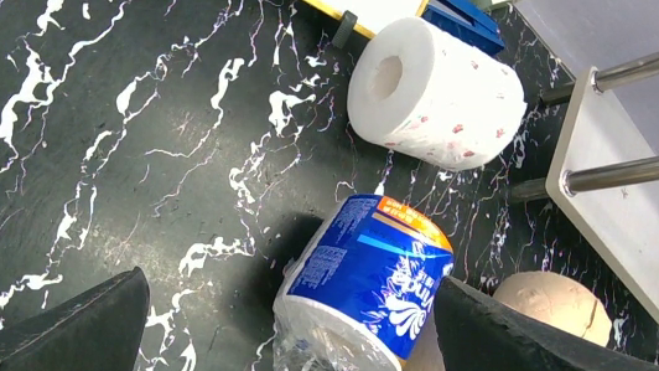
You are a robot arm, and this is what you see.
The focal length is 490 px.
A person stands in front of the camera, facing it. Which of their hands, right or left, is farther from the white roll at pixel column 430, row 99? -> Right
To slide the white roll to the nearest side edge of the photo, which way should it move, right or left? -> Right
